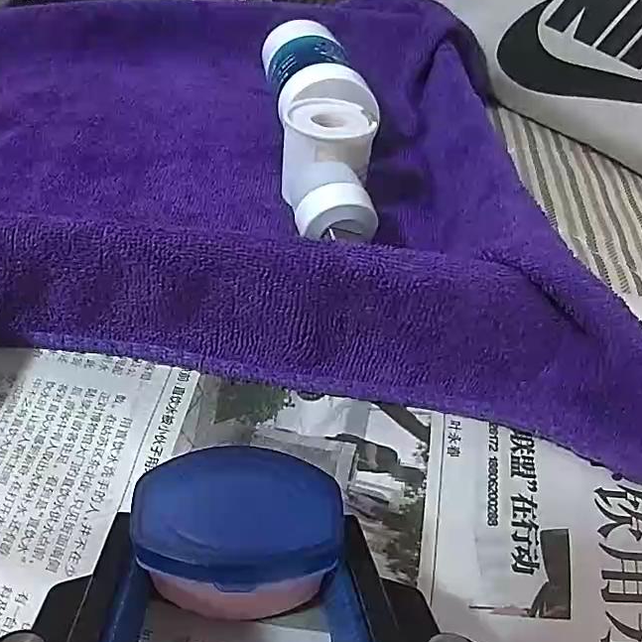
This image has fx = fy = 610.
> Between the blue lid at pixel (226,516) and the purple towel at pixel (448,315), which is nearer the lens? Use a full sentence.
Of the purple towel at pixel (448,315) and the blue lid at pixel (226,516), the one in front from the camera's view is the blue lid.
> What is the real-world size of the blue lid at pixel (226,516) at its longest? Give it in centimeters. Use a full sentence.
The estimated length of the blue lid at pixel (226,516) is 3.6 centimeters.
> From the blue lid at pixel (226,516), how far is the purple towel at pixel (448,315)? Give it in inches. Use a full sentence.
The purple towel at pixel (448,315) lies at a distance from the blue lid at pixel (226,516) of about 2.7 inches.
